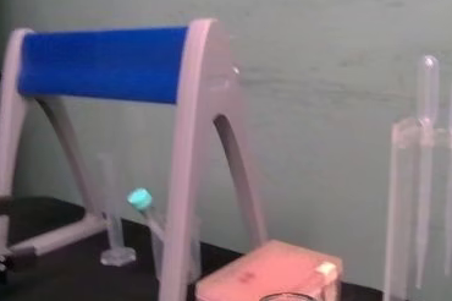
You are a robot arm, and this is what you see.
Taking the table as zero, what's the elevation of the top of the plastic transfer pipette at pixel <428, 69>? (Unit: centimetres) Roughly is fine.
roughly 23 cm
